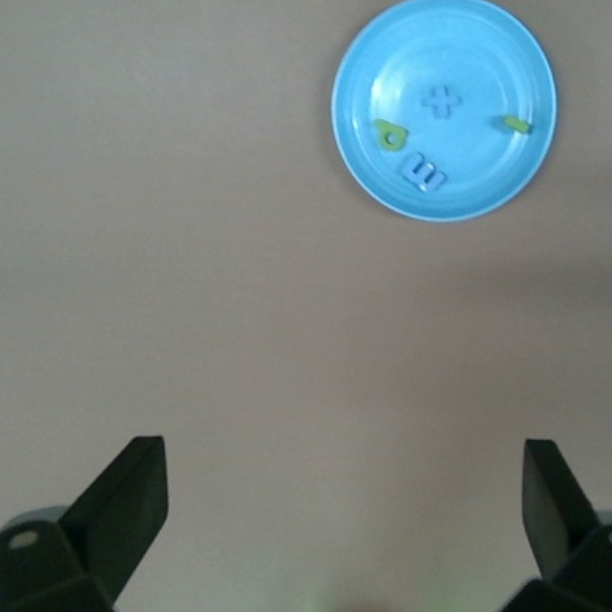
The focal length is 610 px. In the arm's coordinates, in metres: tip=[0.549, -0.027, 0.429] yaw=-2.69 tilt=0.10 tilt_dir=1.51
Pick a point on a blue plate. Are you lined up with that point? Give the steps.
Blue plate: at (445, 100)
Going straight down, the gripper lands at: (392, 231)
Offset right in the picture ≈ 0.051 m
Offset up in the picture ≈ 0.122 m
Picture right, in the arm's axes = (cos(yaw), sin(yaw)) = (cos(-2.69), sin(-2.69)) = (-0.900, -0.436)
Picture up, in the arm's axes = (-sin(yaw), cos(yaw)) = (0.436, -0.900)
Move = offset right × picture right + offset up × picture up = 0.051 × (-0.900, -0.436) + 0.122 × (0.436, -0.900) = (0.007, -0.132) m
New position = tip + move = (0.549, -0.027) + (0.007, -0.132) = (0.556, -0.159) m
Length of the move = √(0.007² + (-0.132)²) = 0.132 m
Lined up (within 0.02 m)? 0.132 ≥ 0.02, so no
